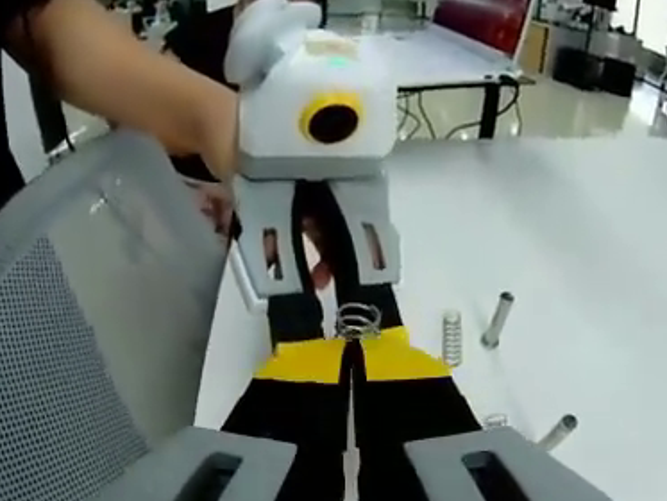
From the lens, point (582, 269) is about 0.363 m away.
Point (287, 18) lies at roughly 0.148 m from the camera.
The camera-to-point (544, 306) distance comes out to 0.328 m.
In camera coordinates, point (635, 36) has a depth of 3.588 m.
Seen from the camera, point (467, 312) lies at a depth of 0.334 m.
